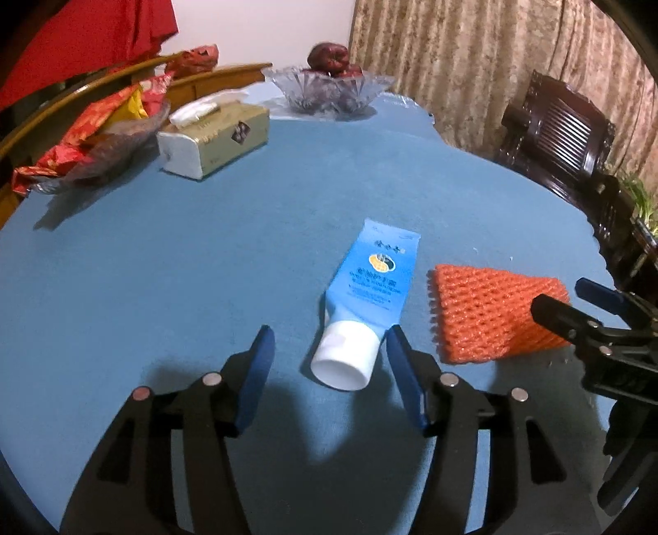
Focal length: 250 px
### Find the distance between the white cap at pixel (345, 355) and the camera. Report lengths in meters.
approx. 0.107 m

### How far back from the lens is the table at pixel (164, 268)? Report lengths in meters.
approx. 0.158 m

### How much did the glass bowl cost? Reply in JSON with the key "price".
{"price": "can't tell from the photo"}

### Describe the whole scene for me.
A round table with a blue covering holds several household items, including a tube, a textured cloth-like piece, a box, shiny packaging and a bowl of dark red fruit. Black gripper jaws reach in from the bottom edge, and another dark gripper is at the right. Behind the table are patterned curtains and a dark carved wooden chair.

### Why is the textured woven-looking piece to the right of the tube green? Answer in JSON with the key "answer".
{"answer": "It isn't green; the textured piece to the right of the tube is orange."}

